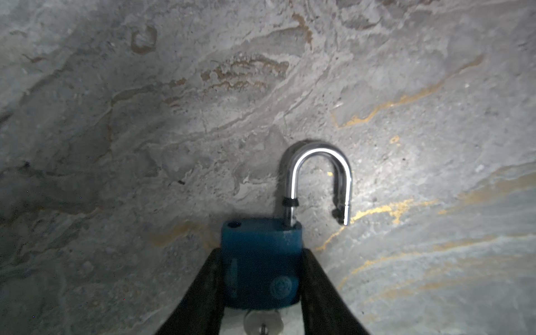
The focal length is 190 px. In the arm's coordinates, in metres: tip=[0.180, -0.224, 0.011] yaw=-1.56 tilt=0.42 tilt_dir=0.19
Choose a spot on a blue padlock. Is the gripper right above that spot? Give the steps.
Blue padlock: at (261, 261)
Going straight down, the gripper lands at: (261, 265)
Gap right in the picture ≈ 0.001 m
Gap up in the picture ≈ 0.009 m
Picture right, in the arm's axes = (cos(yaw), sin(yaw)) = (cos(-1.56), sin(-1.56)) = (0.011, -1.000)
Picture up, in the arm's axes = (-sin(yaw), cos(yaw)) = (1.000, 0.011)
Move = gap right × picture right + gap up × picture up = 0.001 × (0.011, -1.000) + 0.009 × (1.000, 0.011) = (0.009, -0.001) m
Target = tip + move = (0.180, -0.224) + (0.009, -0.001) = (0.189, -0.225) m
Length of the move = √(0.009² + (-0.001)²) = 0.009 m
Lined up (within 0.02 m)? 0.009 < 0.02, so yes
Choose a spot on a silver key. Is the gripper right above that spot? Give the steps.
Silver key: at (262, 322)
Going straight down, the gripper lands at: (261, 265)
Gap right in the picture ≈ 0.001 m
Gap up in the picture ≈ -0.031 m
Picture right, in the arm's axes = (cos(yaw), sin(yaw)) = (cos(-1.56), sin(-1.56)) = (0.011, -1.000)
Picture up, in the arm's axes = (-sin(yaw), cos(yaw)) = (1.000, 0.011)
Move = gap right × picture right + gap up × picture up = 0.001 × (0.011, -1.000) + (-0.031) × (1.000, 0.011) = (-0.031, -0.001) m
Target = tip + move = (0.180, -0.224) + (-0.031, -0.001) = (0.149, -0.225) m
Length of the move = √((-0.031)² + (-0.001)²) = 0.031 m
Lined up (within 0.02 m)? 0.031 ≥ 0.02, so no
